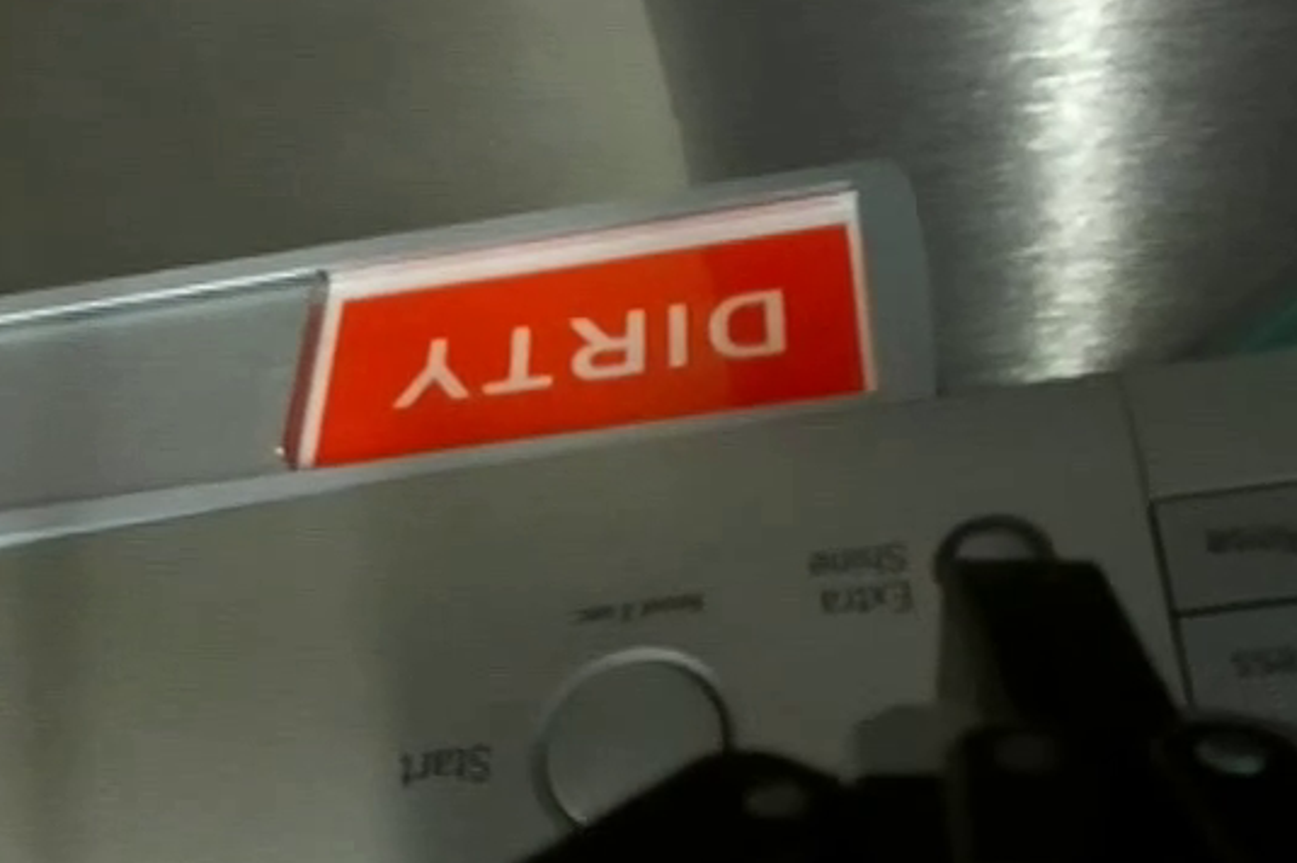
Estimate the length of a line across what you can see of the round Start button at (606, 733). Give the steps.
Physical size ~ 2.3 cm
Edge pixels: (531, 775), (714, 675)
Size in the image = sqrt((714 - 531)**2 + (775 - 675)**2) = 209 px
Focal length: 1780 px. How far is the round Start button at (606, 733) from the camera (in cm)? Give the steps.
Depth = focal length * physical size / size in the image = 1780 * 2.3 / 209 = 19.6 cm
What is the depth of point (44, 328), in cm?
26.7
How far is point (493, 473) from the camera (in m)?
0.22
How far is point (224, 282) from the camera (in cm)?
26.4
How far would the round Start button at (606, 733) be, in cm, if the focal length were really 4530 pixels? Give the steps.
Depth = focal length * physical size / size in the image = 4530 * 2.3 / 209 = 49.9 cm
